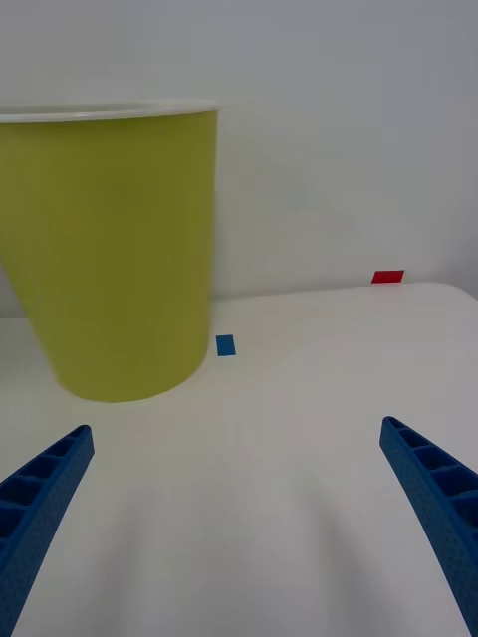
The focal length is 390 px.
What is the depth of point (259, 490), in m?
0.273
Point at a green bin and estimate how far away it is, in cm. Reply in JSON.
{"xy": [114, 249], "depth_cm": 26.3}
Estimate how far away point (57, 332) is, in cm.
30.6
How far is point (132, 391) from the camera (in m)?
0.342
